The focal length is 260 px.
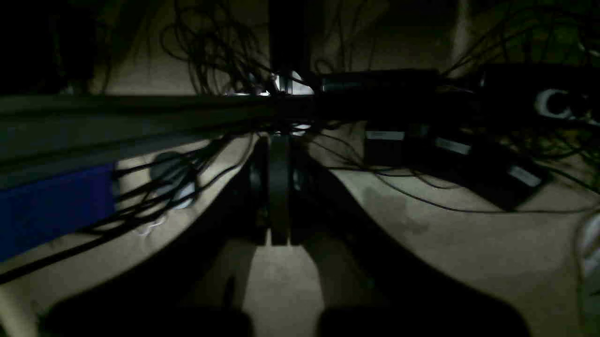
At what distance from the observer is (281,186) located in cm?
9.0
